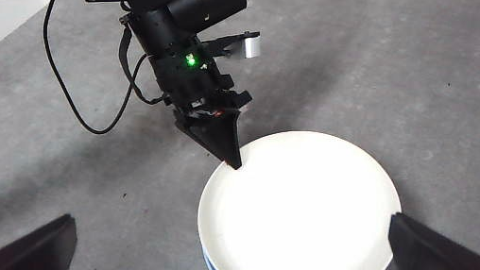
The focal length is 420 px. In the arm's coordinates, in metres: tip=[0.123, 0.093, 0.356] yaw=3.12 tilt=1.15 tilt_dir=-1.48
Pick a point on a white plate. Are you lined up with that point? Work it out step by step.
White plate: at (293, 225)
Where the gripper would land if lowered straight down: below the image
Gap right in the image ≈ -0.002 m
Gap up in the image ≈ 0.172 m
Image right, in the arm's axes = (cos(yaw), sin(yaw)) = (cos(3.12), sin(3.12)) = (-1.000, 0.022)
Image up, in the arm's axes = (-sin(yaw), cos(yaw)) = (-0.022, -1.000)
Move = gap right × image right + gap up × image up = -0.002 × (-1.000, 0.022) + 0.172 × (-0.022, -1.000) = (-0.002, -0.172) m
Target = tip + move = (0.123, 0.093) + (-0.002, -0.172) = (0.121, -0.079) m
Length of the move = √((-0.002)² + (-0.172)²) = 0.172 m
Lined up (within 0.02 m)? 0.172 ≥ 0.02, so no
